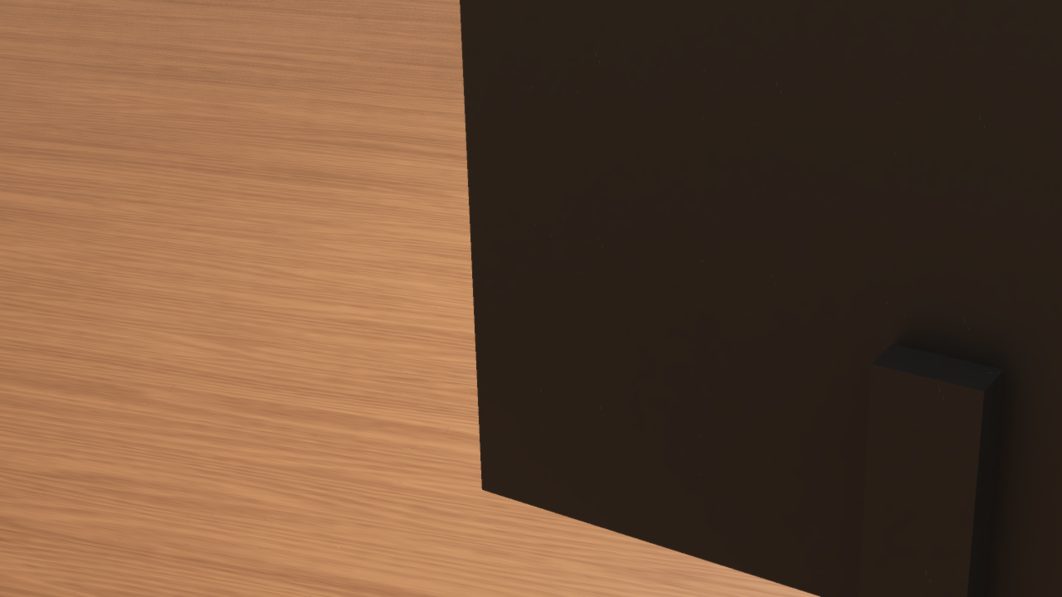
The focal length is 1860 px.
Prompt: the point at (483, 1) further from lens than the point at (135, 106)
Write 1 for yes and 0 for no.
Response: 0

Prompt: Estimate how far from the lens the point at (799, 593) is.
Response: 1194 millimetres

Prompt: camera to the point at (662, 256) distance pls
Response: 947 millimetres

